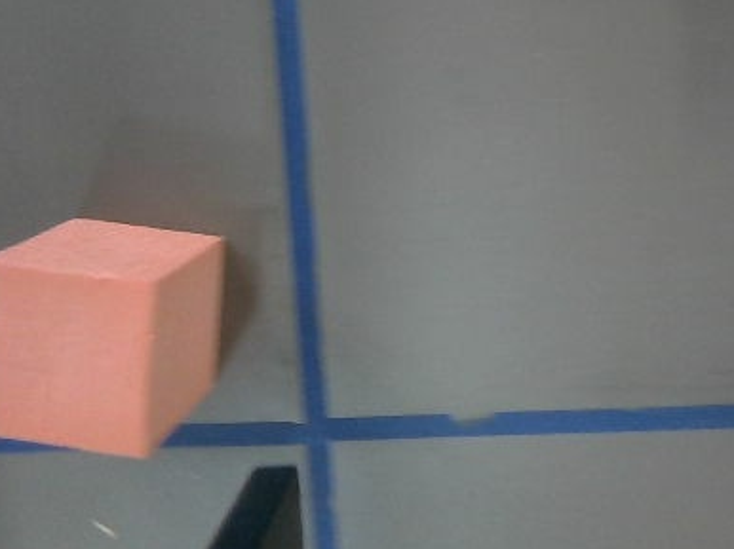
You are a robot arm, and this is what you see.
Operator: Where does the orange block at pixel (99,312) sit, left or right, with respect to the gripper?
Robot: Left, as far as I can tell.
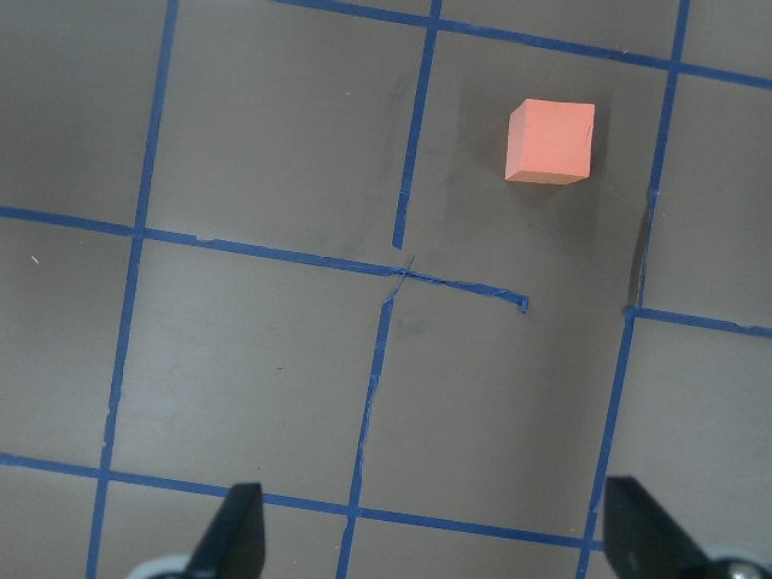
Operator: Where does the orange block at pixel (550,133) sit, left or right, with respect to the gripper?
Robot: Right, as far as I can tell.
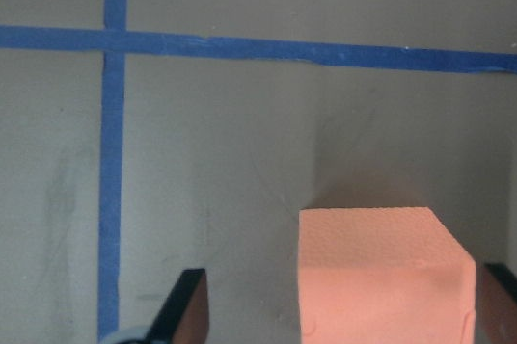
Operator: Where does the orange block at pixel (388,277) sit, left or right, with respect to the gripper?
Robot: Right, as far as I can tell.
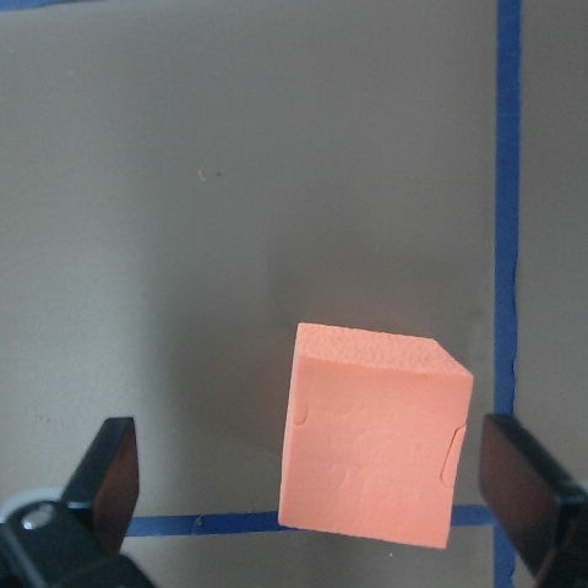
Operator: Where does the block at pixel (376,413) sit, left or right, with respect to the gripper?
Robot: Right, as far as I can tell.
